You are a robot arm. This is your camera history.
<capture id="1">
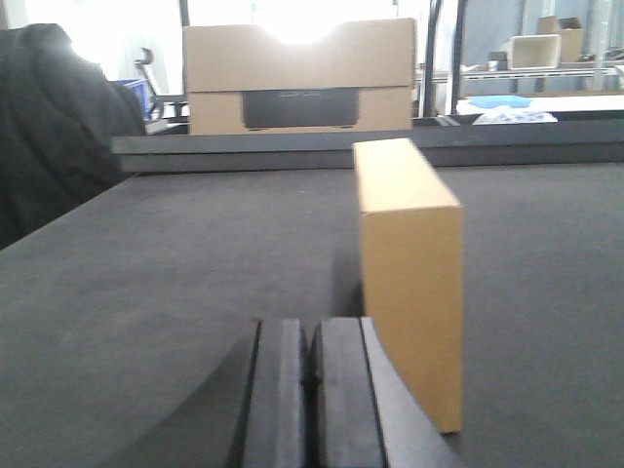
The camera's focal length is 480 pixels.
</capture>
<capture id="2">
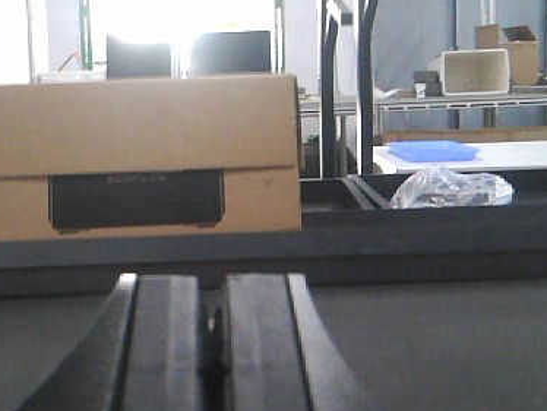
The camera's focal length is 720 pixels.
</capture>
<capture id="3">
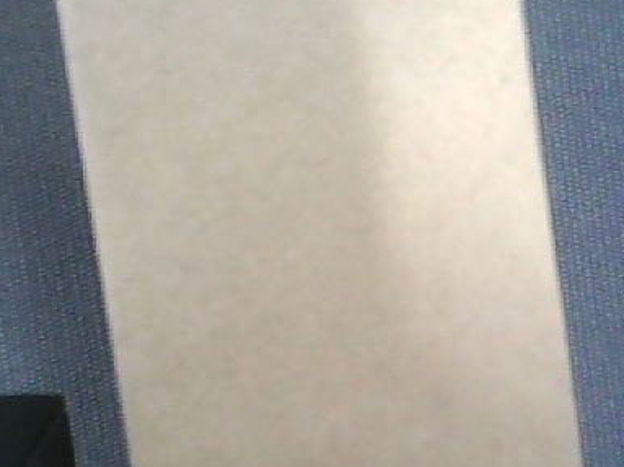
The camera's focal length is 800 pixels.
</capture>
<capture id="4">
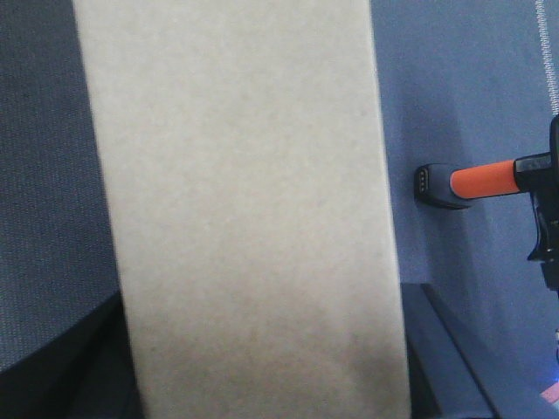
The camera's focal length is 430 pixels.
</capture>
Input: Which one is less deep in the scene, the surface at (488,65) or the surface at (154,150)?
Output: the surface at (154,150)
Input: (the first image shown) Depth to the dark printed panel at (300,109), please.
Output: 94.4 cm
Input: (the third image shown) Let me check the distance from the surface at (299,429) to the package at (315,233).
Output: 2.3 cm
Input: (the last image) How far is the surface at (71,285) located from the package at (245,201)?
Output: 24.6 cm
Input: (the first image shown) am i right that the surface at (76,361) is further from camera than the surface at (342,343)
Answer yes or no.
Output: yes
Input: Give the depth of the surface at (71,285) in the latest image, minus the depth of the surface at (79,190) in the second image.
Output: -70.5 cm
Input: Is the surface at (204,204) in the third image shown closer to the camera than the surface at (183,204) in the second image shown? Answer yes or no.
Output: yes
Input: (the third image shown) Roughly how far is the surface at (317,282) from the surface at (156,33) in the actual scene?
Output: 3.5 cm
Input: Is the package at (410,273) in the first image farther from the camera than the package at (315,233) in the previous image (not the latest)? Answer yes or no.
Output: yes
